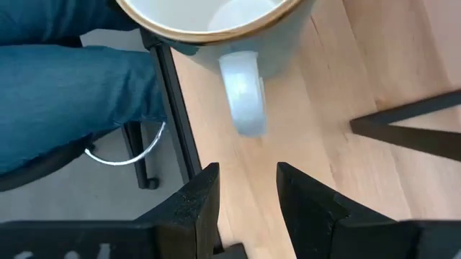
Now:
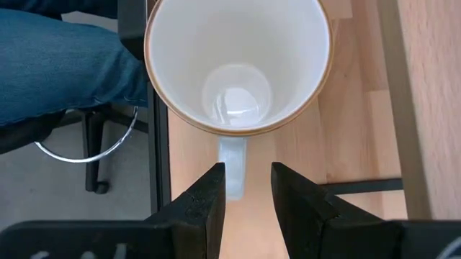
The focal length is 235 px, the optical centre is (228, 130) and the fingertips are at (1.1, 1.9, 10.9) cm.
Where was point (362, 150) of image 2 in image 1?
[419, 61]
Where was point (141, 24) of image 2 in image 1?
out of view
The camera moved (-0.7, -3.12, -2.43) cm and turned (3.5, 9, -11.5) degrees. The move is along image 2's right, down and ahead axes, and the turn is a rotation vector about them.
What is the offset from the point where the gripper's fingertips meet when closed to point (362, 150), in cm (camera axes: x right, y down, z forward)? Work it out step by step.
Match in image 1: (419, 61)
Lens distortion: small
Without the rotation = (419, 61) rotated by (-3.5, -9, 11.5) degrees = (370, 114)
Disparity in y = 114 − 150 = -36 px
Pixels from centre = 114 − 130 = -16 px
Depth = (focal length × move down − pixels from centre × move ahead) ÷ disparity = (235 × (-3.12) − (-16) × (-2.43)) ÷ (-36) = (-733.2 − 38.88) ÷ (-36) = -772.08 ÷ (-36) = 21.4 cm
Right of the camera = (x − centre x) × depth ÷ focal length = (362 − 228) × 21.4 ÷ 235 = 12.2 cm
Down from the camera = (y − centre y) × depth ÷ focal length = (150 − 130) × 21.4 ÷ 235 = 1.8 cm
From the fingertips = (right, down, depth) − fingertips = (12.2, 1.8, 21.4) − (1.1, 1.9, 10.9) = (11.1, -0.1, 10.5) cm
Between the fingers? no
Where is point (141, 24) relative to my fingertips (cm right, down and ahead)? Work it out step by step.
Match in image 1: out of view, so can't triangulate
Estimated depth ≈ 18.0 cm
Right of the camera ≈ -6.8 cm
Down from the camera ≈ -8.2 cm
From the fingertips = (right, down, depth) − fingertips = (-6.8, -8.2, 18.0) − (1.1, 1.9, 10.9) = (-7.9, -10.1, 7.1) cm
Between the fingers? no
